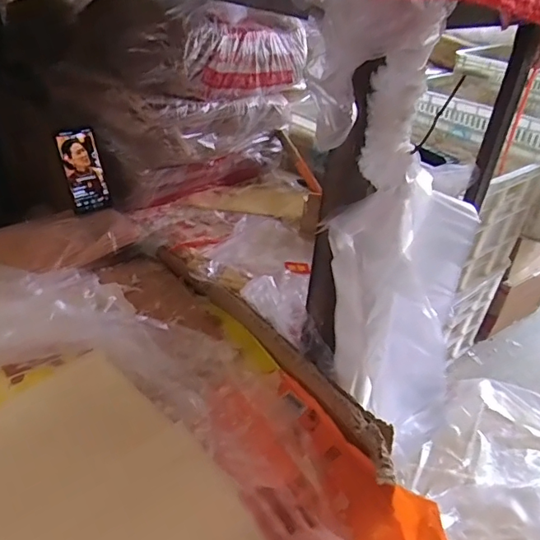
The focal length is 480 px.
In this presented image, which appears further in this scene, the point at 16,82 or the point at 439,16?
the point at 16,82

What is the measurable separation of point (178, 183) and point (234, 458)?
59.9 cm

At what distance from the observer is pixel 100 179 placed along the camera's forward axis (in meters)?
0.925

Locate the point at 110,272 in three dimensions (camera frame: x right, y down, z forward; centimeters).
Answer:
(-27.5, 0.5, 83.7)

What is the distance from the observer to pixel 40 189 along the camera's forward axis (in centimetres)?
102.0

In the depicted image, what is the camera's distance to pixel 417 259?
54.4 cm

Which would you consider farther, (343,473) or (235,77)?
(235,77)

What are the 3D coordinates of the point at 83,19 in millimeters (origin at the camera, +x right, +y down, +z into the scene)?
(-369, -496, 958)

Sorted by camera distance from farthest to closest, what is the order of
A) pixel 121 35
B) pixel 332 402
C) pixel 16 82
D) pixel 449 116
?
1. pixel 449 116
2. pixel 16 82
3. pixel 121 35
4. pixel 332 402

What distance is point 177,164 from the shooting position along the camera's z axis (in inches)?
37.01

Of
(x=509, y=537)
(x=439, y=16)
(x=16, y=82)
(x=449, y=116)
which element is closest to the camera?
(x=439, y=16)

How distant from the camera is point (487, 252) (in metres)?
1.196

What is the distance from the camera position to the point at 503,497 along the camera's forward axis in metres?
0.808

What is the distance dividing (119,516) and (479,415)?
70.3cm

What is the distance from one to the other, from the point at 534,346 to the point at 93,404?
149.9 centimetres

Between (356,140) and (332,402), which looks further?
(332,402)

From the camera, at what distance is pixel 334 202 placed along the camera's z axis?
0.543m

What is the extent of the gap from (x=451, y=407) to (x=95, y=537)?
69.1cm

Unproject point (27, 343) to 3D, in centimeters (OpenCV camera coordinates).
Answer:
(-32.7, 9.9, 65.4)

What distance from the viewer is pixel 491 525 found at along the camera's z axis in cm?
75.4

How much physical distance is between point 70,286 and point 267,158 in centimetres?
56.1

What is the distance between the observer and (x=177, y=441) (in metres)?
0.571

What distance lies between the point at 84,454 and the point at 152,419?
0.085 meters
